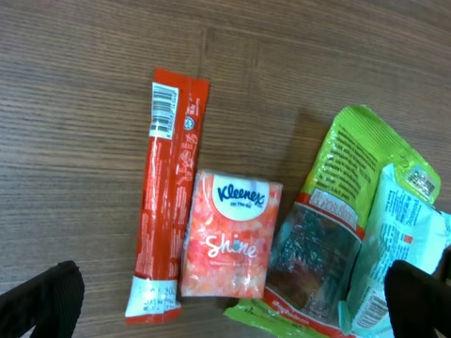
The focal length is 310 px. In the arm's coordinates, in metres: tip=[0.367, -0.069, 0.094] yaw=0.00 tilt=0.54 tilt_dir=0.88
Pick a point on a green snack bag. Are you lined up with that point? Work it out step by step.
Green snack bag: at (315, 249)
Where the gripper would land: (178, 217)
Offset right in the picture ≈ 0.090 m
Offset up in the picture ≈ -0.025 m
Picture right, in the arm's axes = (cos(yaw), sin(yaw)) = (cos(0.00), sin(0.00)) = (1.000, 0.000)
Picture up, in the arm's axes = (-sin(yaw), cos(yaw)) = (0.000, 1.000)
Move = offset right × picture right + offset up × picture up = 0.090 × (1.000, 0.000) + (-0.025) × (0.000, 1.000) = (0.090, -0.025) m
Goal = tip + move = (0.367, -0.069) + (0.090, -0.025) = (0.457, -0.094) m
Length of the move = √(0.090² + (-0.025)²) = 0.093 m
Lined up (within 0.02 m)? 0.093 ≥ 0.02, so no
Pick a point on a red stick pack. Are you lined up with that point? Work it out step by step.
Red stick pack: at (179, 92)
Where the gripper would land: (178, 217)
Offset right in the picture ≈ 0.002 m
Offset up in the picture ≈ 0.076 m
Picture right, in the arm's axes = (cos(yaw), sin(yaw)) = (cos(0.00), sin(0.00)) = (1.000, 0.000)
Picture up, in the arm's axes = (-sin(yaw), cos(yaw)) = (0.000, 1.000)
Move = offset right × picture right + offset up × picture up = 0.002 × (1.000, 0.000) + 0.076 × (0.000, 1.000) = (0.002, 0.076) m
Goal = tip + move = (0.367, -0.069) + (0.002, 0.076) = (0.369, 0.007) m
Length of the move = √(0.002² + 0.076²) = 0.076 m
Lined up (within 0.02 m)? 0.076 ≥ 0.02, so no
